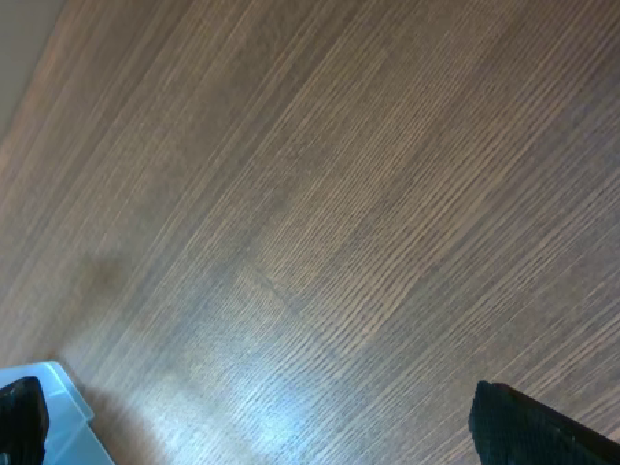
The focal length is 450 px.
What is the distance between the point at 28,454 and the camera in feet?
0.27

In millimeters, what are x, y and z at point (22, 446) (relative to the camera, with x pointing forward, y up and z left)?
(79, -41, 55)

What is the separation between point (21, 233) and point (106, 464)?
226 mm

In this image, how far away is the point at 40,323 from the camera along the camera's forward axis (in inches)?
15.44

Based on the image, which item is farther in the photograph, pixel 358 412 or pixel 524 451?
pixel 358 412

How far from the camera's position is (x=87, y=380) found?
0.37 metres

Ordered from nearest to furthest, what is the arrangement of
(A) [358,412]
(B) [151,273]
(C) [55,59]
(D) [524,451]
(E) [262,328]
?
(D) [524,451] < (A) [358,412] < (E) [262,328] < (B) [151,273] < (C) [55,59]

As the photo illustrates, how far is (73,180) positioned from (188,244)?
0.14 m

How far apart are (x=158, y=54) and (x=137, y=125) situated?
0.06 meters

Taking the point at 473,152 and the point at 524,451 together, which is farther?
the point at 473,152

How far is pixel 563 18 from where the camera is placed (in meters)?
0.25

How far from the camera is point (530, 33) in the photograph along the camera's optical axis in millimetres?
259

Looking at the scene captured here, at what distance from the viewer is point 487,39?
0.27 m

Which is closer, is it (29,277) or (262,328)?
(262,328)

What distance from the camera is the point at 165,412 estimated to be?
0.34 meters

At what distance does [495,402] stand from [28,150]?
450mm

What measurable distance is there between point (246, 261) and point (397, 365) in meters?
0.12

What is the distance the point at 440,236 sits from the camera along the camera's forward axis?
27.3cm

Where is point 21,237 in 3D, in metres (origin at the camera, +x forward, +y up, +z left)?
(0.403, -0.005, 0.277)

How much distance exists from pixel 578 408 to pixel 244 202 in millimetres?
233

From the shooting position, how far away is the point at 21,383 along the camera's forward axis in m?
0.08

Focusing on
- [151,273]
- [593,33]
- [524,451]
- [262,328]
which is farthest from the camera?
[151,273]

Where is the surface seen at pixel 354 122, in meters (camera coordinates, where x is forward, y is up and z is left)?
(0.292, 0.071, -0.028)
